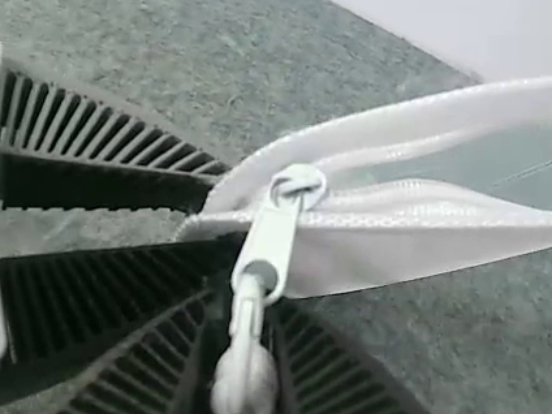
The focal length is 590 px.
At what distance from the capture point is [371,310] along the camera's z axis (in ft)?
1.049

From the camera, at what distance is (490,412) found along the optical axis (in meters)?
0.299

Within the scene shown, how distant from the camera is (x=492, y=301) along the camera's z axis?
337 millimetres

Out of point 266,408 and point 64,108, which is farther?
point 64,108

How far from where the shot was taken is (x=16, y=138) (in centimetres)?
14.3

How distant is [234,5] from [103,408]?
0.407 metres

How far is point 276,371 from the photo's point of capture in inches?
4.33

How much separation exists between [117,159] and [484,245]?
0.312 feet

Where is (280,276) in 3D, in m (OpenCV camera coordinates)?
(0.001, 0.015, 0.123)

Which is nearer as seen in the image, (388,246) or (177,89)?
(388,246)

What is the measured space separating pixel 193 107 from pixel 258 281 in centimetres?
27.0

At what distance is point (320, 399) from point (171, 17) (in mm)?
381

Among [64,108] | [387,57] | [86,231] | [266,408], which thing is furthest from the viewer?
[387,57]

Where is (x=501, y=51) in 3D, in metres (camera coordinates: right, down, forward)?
(0.189, -0.130, 0.485)

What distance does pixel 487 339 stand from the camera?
0.322 m

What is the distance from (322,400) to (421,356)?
230 mm

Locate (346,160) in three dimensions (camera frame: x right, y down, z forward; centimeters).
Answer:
(1.7, -1.1, 14.3)

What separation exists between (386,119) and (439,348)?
0.674ft

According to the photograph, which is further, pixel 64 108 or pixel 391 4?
pixel 391 4

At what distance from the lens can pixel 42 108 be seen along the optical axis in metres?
0.146

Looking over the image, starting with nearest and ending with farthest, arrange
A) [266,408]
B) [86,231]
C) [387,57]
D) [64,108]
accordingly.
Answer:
[266,408] < [64,108] < [86,231] < [387,57]

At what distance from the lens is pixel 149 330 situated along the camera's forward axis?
0.111 metres

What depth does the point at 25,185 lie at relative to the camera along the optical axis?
5.89 inches
